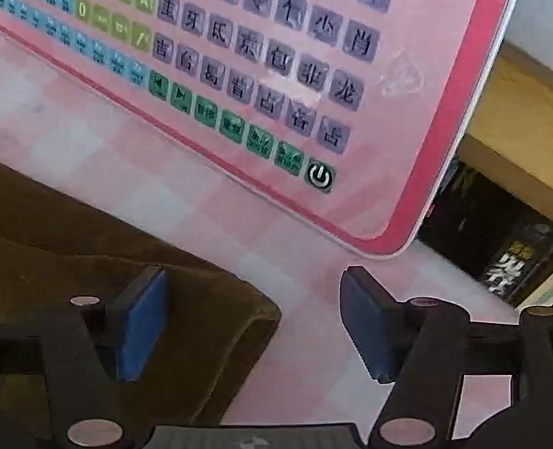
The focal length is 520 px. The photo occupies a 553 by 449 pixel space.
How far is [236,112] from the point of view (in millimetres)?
156

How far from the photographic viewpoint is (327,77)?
0.444 ft

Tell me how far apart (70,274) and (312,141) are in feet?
0.258

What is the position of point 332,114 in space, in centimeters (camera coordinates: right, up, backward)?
(1.5, 2.9, -14.0)

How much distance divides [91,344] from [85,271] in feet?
0.229

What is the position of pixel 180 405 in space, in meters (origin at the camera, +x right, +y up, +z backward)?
(-0.024, -0.048, -0.133)

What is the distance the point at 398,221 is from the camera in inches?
5.56

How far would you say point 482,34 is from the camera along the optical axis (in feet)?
0.352

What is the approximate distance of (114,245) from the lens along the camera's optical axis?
16.5 cm

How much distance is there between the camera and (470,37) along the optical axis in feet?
0.359

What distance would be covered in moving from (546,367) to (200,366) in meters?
0.090

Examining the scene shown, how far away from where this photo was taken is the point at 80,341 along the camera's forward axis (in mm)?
81

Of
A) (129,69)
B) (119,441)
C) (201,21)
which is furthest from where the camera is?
(129,69)

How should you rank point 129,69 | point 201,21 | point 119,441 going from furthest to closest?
1. point 129,69
2. point 201,21
3. point 119,441

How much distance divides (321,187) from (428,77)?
0.150ft

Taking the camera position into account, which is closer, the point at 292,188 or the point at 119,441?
the point at 119,441

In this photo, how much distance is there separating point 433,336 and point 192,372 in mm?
73

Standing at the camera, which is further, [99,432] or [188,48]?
[188,48]

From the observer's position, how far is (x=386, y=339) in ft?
0.321

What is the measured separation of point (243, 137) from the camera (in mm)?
159

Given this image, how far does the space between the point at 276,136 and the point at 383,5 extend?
0.051m

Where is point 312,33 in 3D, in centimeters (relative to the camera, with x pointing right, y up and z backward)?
(1.0, 4.9, -13.2)
